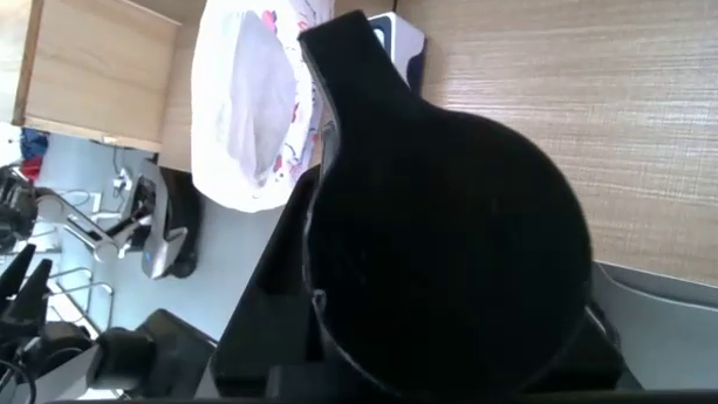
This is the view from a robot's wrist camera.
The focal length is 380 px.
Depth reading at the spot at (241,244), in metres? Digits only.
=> 1.868
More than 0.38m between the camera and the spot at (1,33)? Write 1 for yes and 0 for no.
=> 1
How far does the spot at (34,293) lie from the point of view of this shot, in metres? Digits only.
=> 0.530
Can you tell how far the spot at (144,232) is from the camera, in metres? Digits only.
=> 2.111
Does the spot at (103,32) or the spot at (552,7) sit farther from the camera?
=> spot at (103,32)
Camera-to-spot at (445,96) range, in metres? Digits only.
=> 0.429
